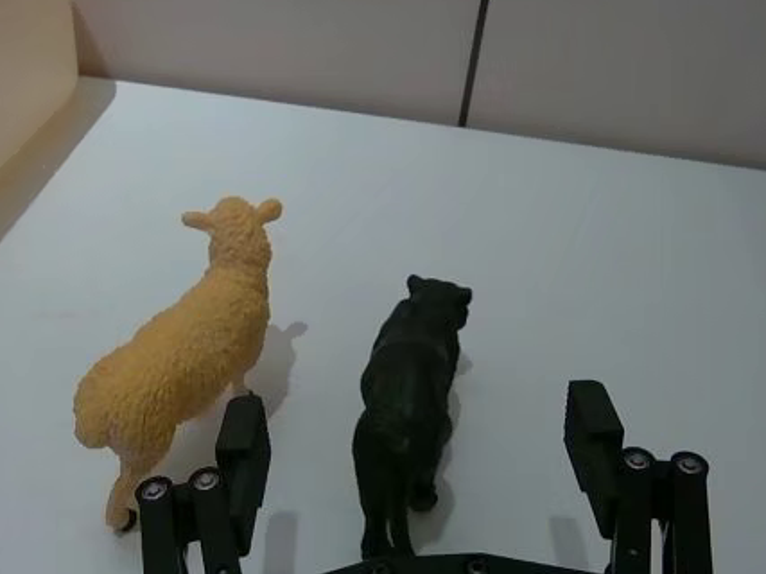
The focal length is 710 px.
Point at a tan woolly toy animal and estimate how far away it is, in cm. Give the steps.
Position in the image: (196, 348)
Opposite edges: (118, 455), (276, 200)
Span in the image = sqrt((276 - 118)**2 + (455 - 200)**2) = 300 px
Real span ~ 8.7 cm
Distance from the camera = focal length * real span / span in the image = 710 * 8.7 / 300 = 20.6 cm
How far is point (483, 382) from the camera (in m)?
0.26
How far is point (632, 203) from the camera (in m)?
0.36
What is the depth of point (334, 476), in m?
0.22
